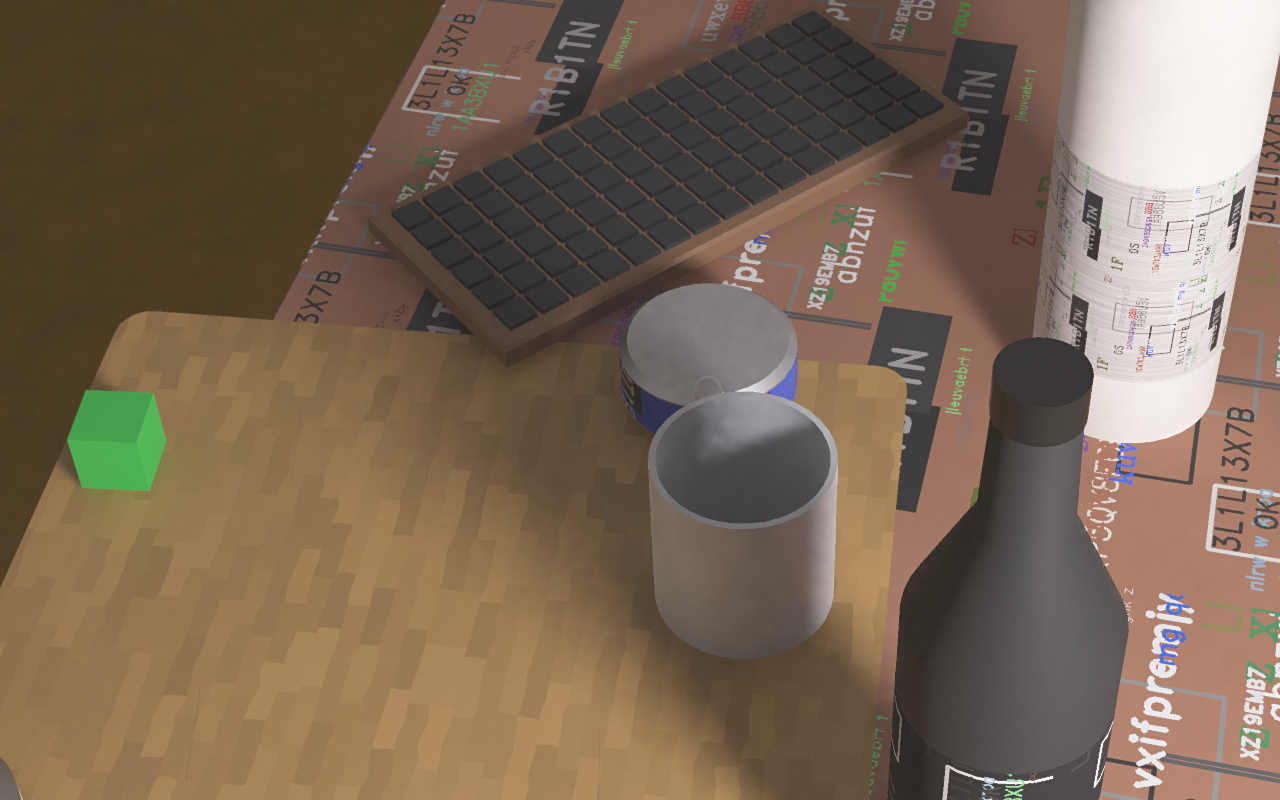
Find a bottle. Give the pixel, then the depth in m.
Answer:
(1013,612), 0.728 m

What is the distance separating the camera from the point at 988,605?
730 mm

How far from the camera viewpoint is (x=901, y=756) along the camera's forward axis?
800mm

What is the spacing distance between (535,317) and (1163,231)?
31.5 cm

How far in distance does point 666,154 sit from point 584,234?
2.98 inches

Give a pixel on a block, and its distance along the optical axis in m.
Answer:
[117, 440], 1.057 m

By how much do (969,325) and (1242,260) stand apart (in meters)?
0.149

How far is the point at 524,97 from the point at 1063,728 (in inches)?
24.89

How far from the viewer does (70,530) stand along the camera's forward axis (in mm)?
1063

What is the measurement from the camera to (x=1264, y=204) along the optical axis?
119.3 cm

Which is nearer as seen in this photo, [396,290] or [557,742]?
[557,742]

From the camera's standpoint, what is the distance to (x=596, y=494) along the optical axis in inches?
41.97

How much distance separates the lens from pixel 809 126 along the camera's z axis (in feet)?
4.023

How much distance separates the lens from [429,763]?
0.961 metres

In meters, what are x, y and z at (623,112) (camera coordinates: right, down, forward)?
(-0.009, -0.156, 1.241)

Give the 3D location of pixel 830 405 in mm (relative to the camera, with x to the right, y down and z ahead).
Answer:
(92, 3, 1101)

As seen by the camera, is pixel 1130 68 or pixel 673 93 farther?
pixel 673 93

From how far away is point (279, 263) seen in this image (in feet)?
7.789

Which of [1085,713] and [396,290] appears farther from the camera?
[396,290]
